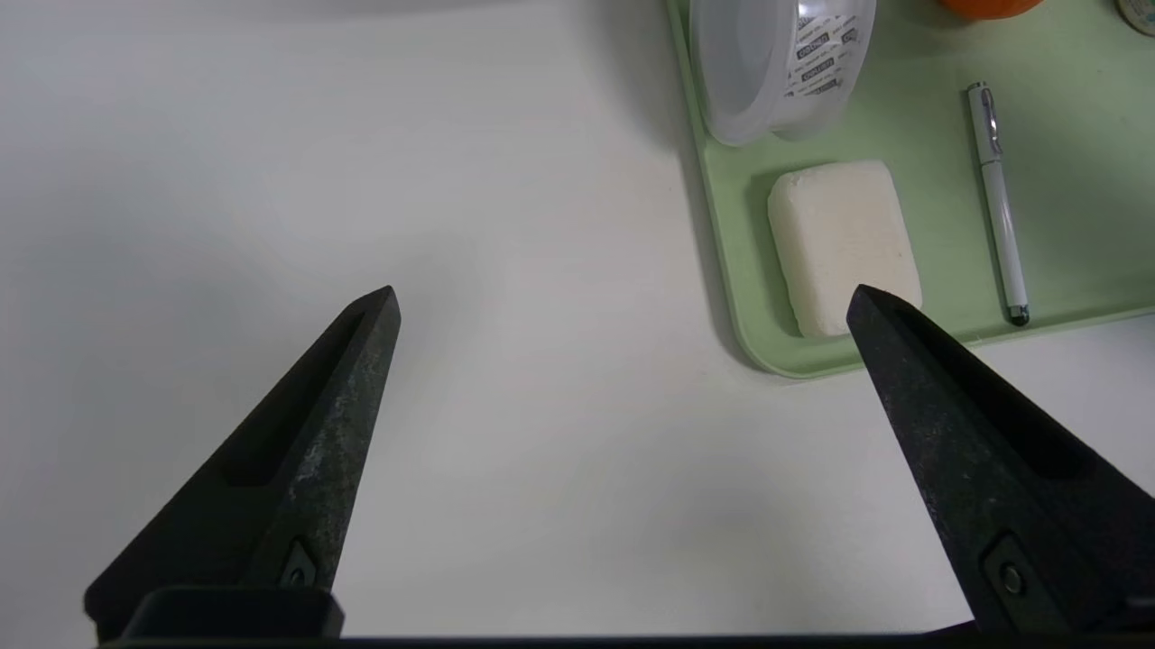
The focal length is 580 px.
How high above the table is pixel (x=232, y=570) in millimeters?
225mm.
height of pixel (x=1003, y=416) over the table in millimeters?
214mm.
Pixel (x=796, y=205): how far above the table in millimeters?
29mm.
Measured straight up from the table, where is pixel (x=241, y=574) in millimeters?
226mm.
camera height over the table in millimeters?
293mm.
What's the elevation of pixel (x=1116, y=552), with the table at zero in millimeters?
234mm.
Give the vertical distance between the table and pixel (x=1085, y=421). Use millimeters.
0mm.
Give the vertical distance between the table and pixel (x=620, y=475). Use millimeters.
0mm.
